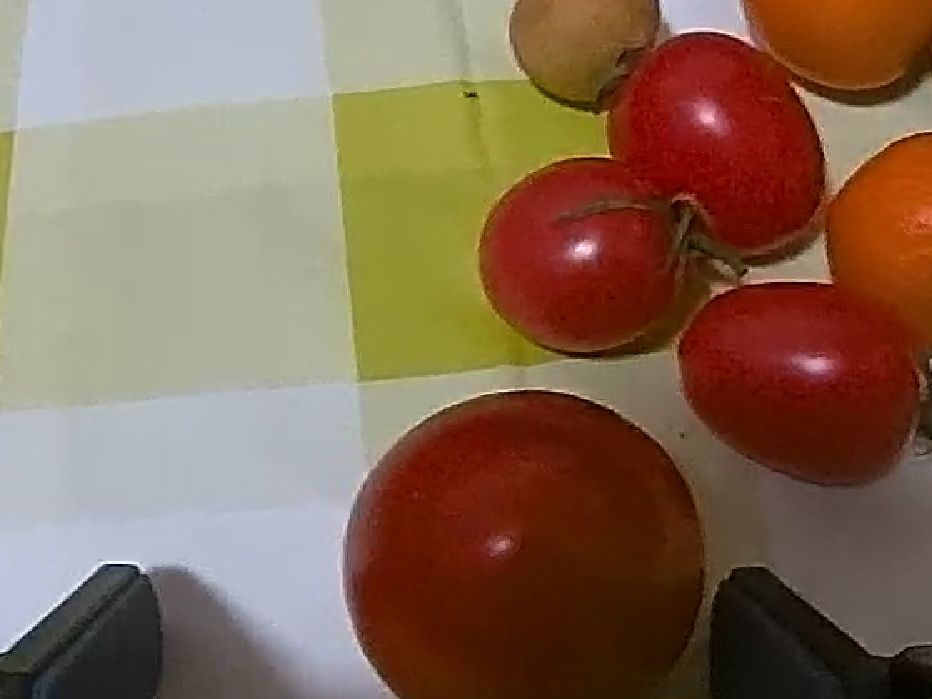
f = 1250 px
Q: Could you tell me the width of the red fruit at [707, 120] (millimeters)?
A: Looks like 34 mm.
Q: Before the grasp: does the large round red tomato at [522, 551] fit within a 22 mm grip aperture? (yes/no)
A: No.
Q: Which would the camera see as farther away: the red fruit at [707, 120] or the large round red tomato at [522, 551]?
A: The red fruit, I'd say.
Q: How far away from the viewer does the small brown fruit at [587, 24] sit (millimeters)?
A: Its depth is about 191 mm.
